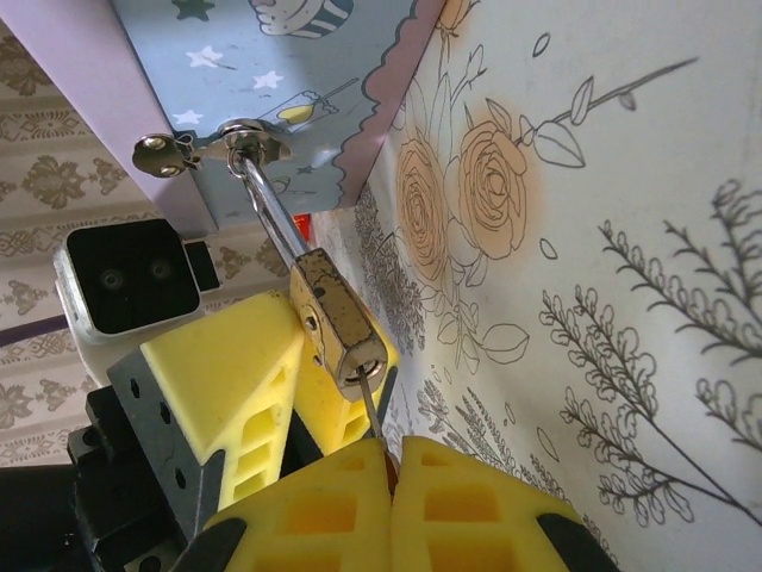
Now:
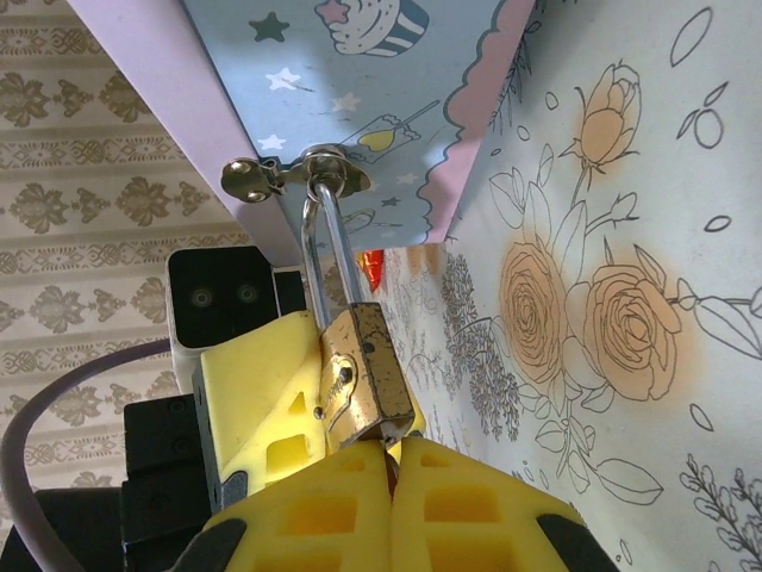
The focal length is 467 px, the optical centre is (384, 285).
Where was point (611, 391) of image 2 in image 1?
[485, 259]
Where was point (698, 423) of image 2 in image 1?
[546, 256]
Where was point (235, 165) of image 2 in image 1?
moved
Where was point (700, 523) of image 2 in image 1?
[557, 354]
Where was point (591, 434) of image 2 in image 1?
[475, 310]
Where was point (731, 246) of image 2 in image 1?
[552, 62]
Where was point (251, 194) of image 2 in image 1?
moved
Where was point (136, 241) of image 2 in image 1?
[51, 225]
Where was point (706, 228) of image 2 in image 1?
[534, 53]
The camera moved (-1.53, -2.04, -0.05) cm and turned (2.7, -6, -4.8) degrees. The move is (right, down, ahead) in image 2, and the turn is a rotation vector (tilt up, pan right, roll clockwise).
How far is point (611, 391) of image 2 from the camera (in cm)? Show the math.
In image 1: (485, 259)
Lens distortion: small
Corrected for the turn = (485, 259) rotated by (-2.7, 6, 4.8) degrees = (538, 291)
Parallax in y = 291 - 391 = -100 px
Pixels from centre = 291 - 285 = 6 px
Depth = (focal length * move down - pixels from centre * move ahead) / parallax = (467 * (-2.04) - 6 * (-0.05)) / (-100) = (-952.68 - (-0.3)) / (-100) = -952.38 / (-100) = 9.5 cm
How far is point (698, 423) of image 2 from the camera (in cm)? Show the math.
In image 1: (546, 256)
Lens distortion: small
Corrected for the turn = (546, 256) rotated by (-2.7, 6, 4.8) degrees = (604, 294)
Parallax in y = 294 - 423 = -129 px
Pixels from centre = 294 - 285 = 9 px
Depth = (focal length * move down - pixels from centre * move ahead) / parallax = (467 * (-2.04) - 9 * (-0.05)) / (-129) = (-952.68 - (-0.45)) / (-129) = -952.23 / (-129) = 7.4 cm
